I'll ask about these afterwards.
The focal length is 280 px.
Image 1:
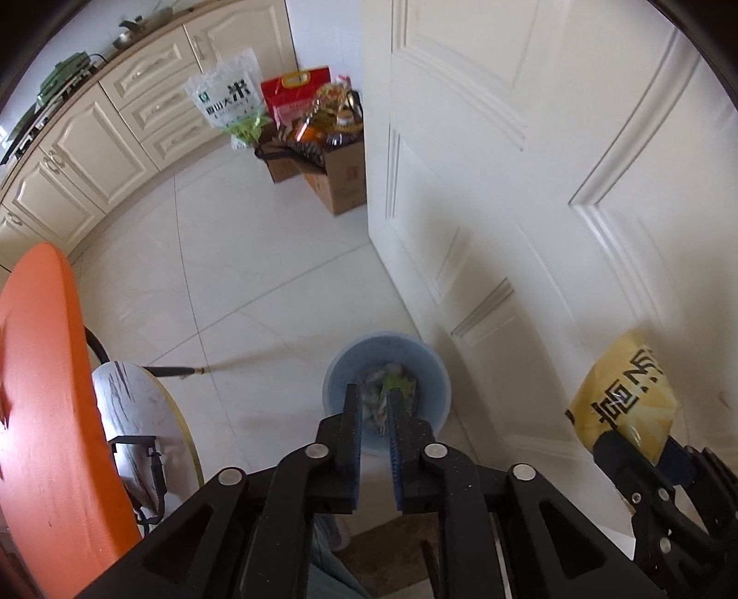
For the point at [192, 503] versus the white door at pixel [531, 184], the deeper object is the white door at pixel [531, 184].
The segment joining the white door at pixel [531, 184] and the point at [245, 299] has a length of 102.9 cm.
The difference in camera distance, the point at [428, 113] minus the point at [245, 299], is -76.7 cm.
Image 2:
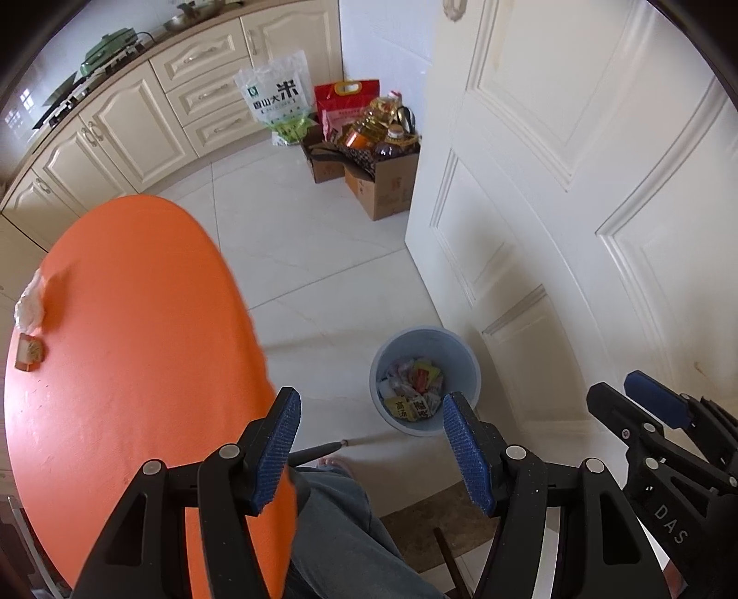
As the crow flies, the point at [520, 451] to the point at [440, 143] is 58.8 cm.
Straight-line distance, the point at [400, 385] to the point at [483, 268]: 44.8 cm.
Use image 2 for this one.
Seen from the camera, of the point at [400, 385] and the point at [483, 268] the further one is the point at [400, 385].
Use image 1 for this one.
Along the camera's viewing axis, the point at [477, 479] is 6.3 cm out.
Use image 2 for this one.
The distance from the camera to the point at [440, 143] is 50.9 cm.
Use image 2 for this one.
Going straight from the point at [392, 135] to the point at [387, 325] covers 66.5 cm.
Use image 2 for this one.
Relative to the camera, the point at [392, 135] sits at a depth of 84.5 cm.
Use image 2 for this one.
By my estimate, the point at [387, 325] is 104.1 cm from the camera.
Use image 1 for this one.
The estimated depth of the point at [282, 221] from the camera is 113.8 cm.
